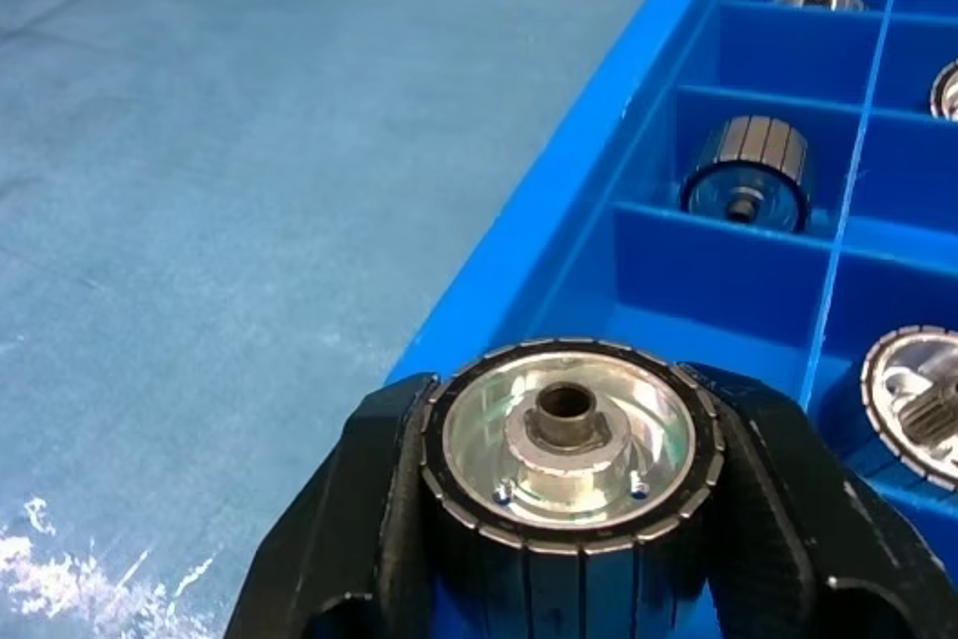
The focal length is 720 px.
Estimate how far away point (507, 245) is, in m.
0.138
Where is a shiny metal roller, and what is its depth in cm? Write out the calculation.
Pixel: (752, 171)
Opposite edges: (699, 159), (812, 181)
Apparent size = sqrt((812 - 699)**2 + (181 - 159)**2) = 115 px
Actual size ~ 2.8 cm
Depth = focal length * actual size / apparent size = 720 * 2.8 / 115 = 17.5 cm
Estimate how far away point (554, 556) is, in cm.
7.1
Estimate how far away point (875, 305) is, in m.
0.161
